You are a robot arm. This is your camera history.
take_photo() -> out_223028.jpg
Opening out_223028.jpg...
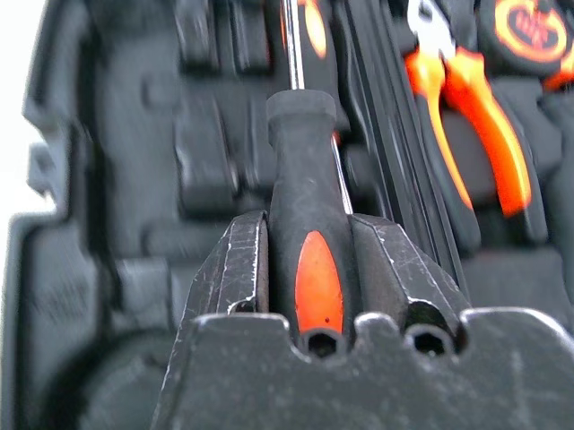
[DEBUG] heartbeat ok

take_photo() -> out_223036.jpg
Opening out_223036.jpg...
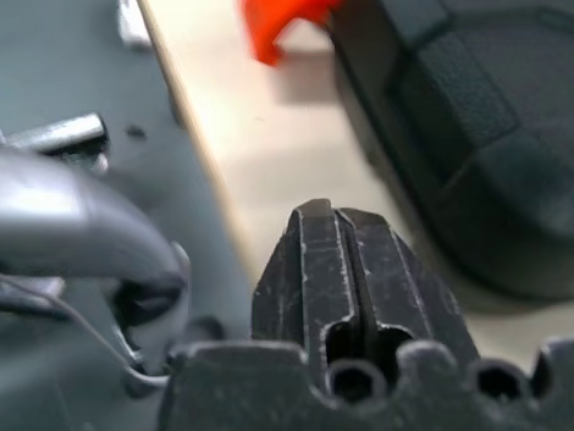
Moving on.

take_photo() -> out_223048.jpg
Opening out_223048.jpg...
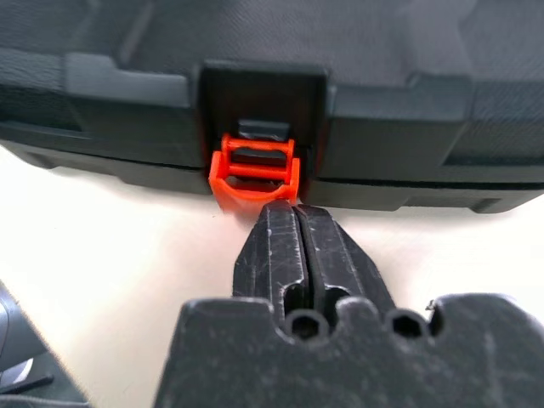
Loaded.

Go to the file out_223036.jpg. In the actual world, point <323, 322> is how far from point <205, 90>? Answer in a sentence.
The estimated distance from point <205, 90> to point <323, 322> is 0.135 metres.
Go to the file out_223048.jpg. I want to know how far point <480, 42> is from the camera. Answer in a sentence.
The distance between the lens and point <480, 42> is 0.092 metres.
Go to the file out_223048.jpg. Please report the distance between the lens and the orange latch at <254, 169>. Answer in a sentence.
Seen from the camera, the orange latch at <254, 169> lies at a depth of 0.102 metres.
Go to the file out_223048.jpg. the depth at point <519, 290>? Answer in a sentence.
The image puts point <519, 290> at a depth of 0.114 metres.
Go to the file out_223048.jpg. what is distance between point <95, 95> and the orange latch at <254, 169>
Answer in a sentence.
The estimated distance from the orange latch at <254, 169> to point <95, 95> is 0.048 metres.
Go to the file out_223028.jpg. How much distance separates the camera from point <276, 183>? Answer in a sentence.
The camera's distance to point <276, 183> comes out to 0.100 metres.
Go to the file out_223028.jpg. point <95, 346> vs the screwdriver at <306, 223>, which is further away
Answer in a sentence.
In terms of distance to the camera, between point <95, 346> and the screwdriver at <306, 223> the larger belongs to point <95, 346>.
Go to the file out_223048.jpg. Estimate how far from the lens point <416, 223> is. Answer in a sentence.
The camera's distance to point <416, 223> comes out to 0.124 metres.
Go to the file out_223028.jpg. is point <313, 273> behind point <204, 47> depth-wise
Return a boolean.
false
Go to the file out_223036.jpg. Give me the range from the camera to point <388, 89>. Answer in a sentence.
From where the picture was taken, point <388, 89> is about 0.151 metres away.
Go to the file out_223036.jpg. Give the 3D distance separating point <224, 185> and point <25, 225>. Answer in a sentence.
Between point <224, 185> and point <25, 225>, the distance is 0.290 metres.
